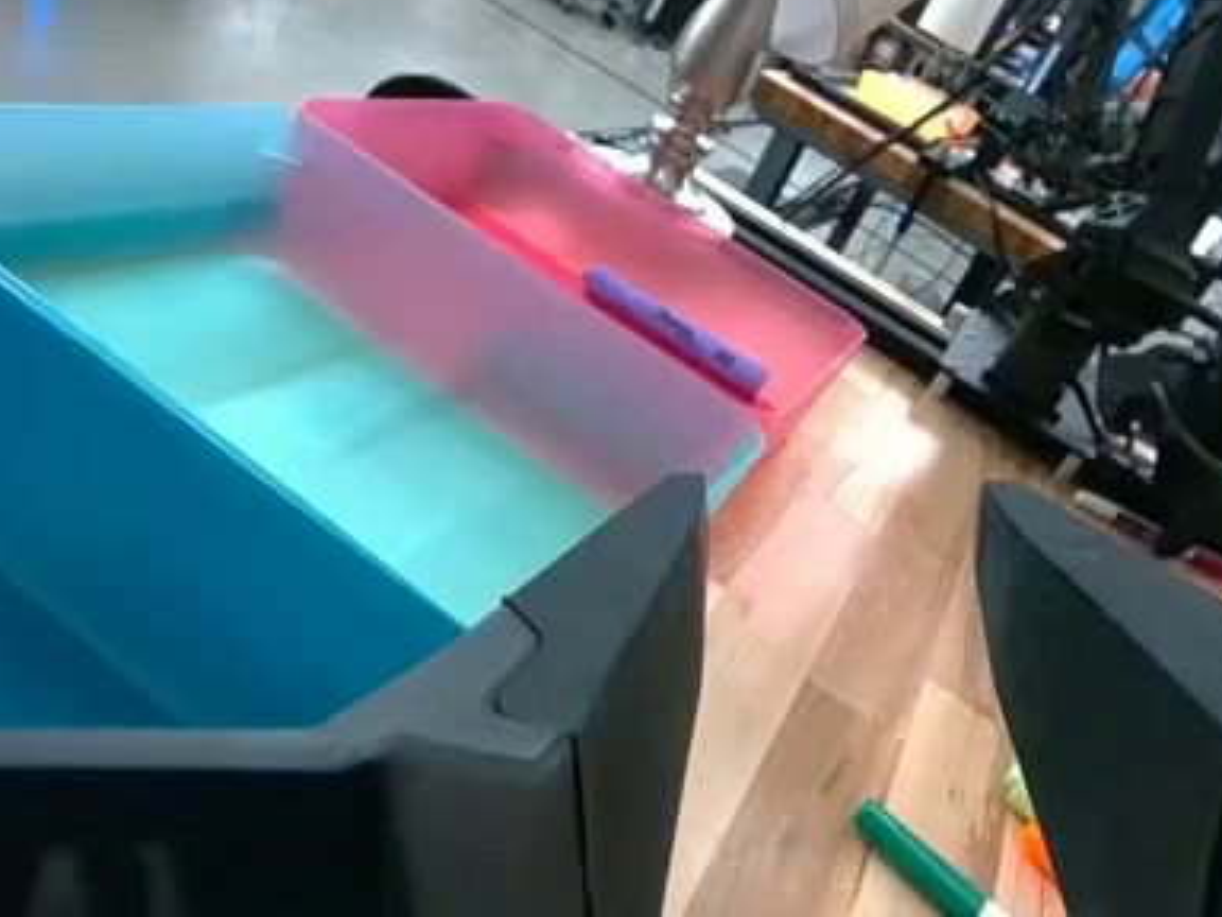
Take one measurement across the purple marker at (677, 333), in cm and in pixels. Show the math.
True size ~ 11.7 cm
Opposite edges: (587, 277), (763, 387)
Size in pixels = sqrt((763 - 587)**2 + (387 - 277)**2) = 208 px
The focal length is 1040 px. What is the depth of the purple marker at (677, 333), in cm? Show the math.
Distance from the camera = focal length * true size / size in pixels = 1040 * 11.7 / 208 = 58.5 cm
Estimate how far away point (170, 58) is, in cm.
277.3
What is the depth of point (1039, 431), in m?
0.735
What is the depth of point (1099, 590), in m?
0.080
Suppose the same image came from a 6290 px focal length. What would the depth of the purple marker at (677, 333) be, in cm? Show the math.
Distance from the camera = focal length * true size / size in pixels = 6290 * 11.7 / 208 = 353.8 cm
